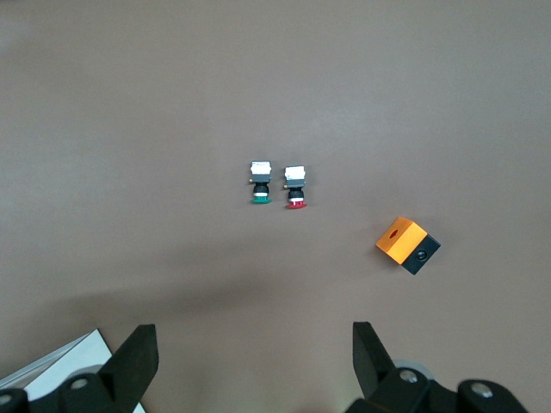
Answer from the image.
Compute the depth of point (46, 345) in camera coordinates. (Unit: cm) 68.4 centimeters.
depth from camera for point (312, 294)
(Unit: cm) 66.4 centimeters.
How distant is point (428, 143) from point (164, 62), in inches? 20.4 inches.
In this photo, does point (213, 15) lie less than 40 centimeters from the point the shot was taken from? No.
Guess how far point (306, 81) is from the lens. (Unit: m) 0.619 meters.
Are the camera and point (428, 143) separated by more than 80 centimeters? No.
